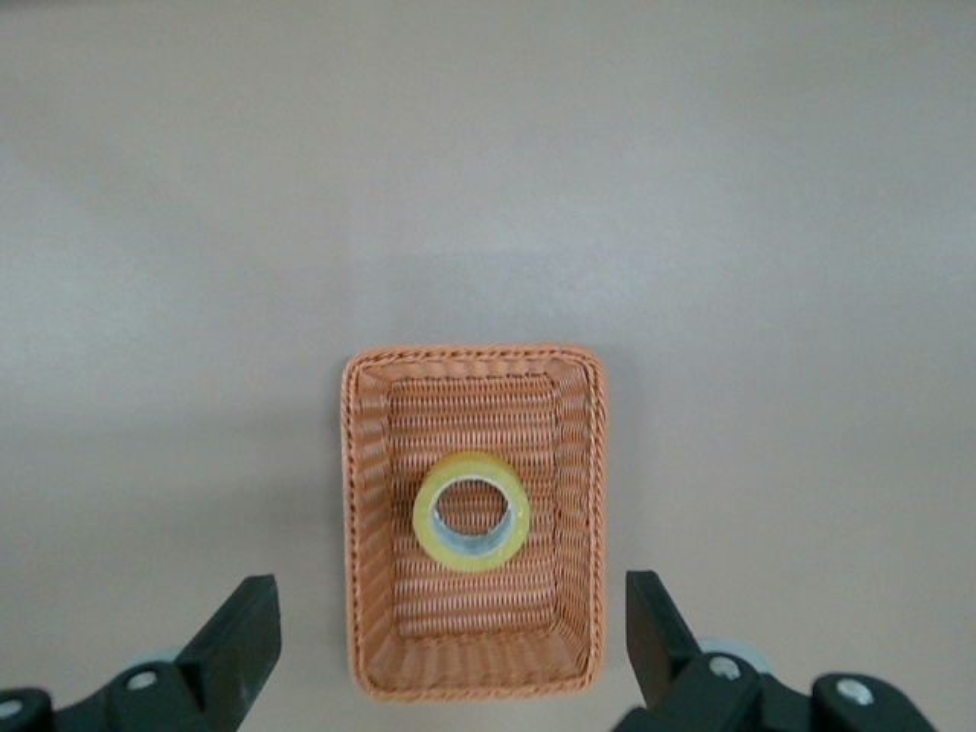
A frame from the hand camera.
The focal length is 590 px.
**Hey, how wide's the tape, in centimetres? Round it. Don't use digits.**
eleven centimetres

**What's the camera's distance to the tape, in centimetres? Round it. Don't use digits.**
fifty-eight centimetres

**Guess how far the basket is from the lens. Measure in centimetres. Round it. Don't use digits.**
sixty centimetres

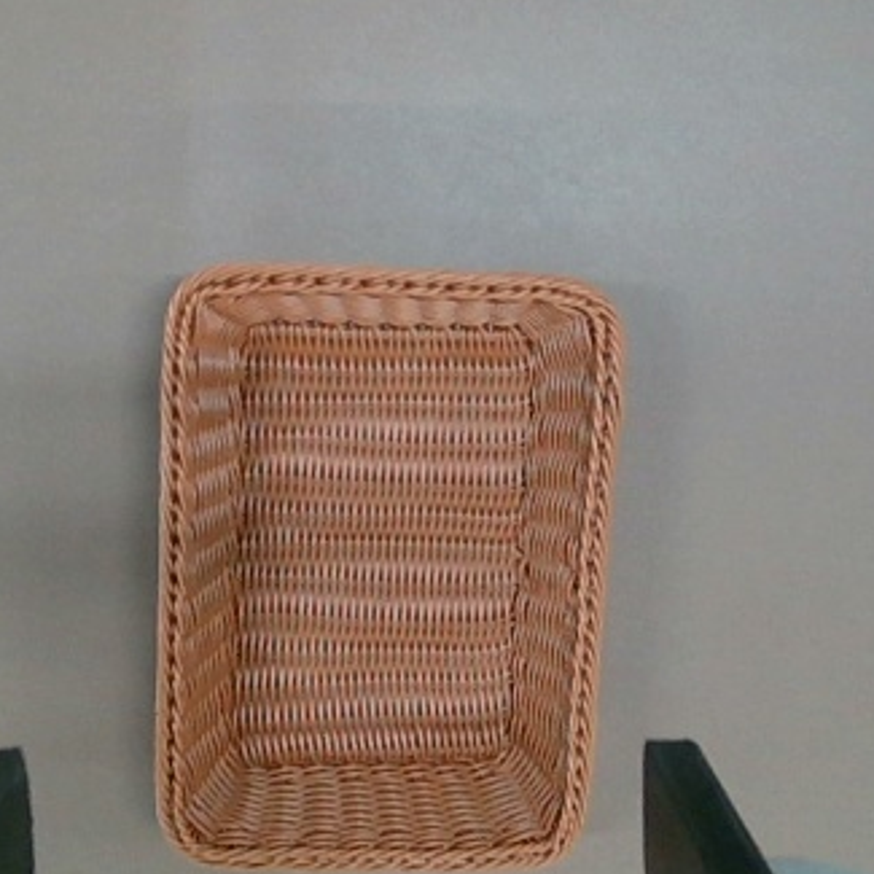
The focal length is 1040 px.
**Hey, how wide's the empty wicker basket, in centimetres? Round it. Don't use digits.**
twenty-four centimetres

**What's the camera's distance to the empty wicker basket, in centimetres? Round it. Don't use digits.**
sixty-three centimetres

